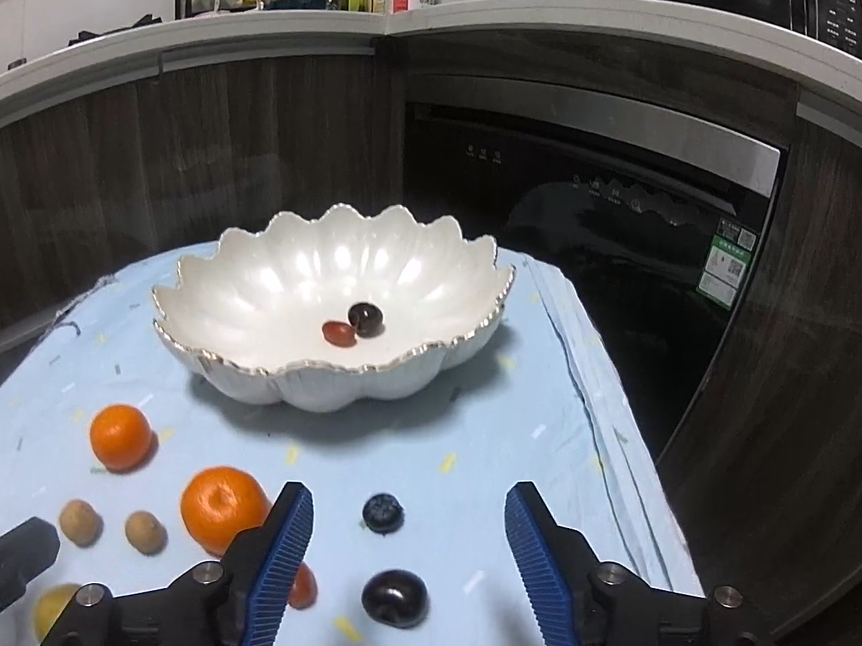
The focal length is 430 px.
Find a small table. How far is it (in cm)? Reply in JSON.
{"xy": [610, 452], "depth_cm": 25.3}
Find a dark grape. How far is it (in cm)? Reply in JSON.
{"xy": [395, 598], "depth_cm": 16.7}
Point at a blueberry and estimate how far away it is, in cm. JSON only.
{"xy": [382, 511], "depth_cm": 21.2}
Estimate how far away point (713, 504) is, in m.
0.411
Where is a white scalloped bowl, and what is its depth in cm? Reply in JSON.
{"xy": [264, 286], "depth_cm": 40.0}
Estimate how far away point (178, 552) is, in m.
0.194
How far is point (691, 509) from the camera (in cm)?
44.2
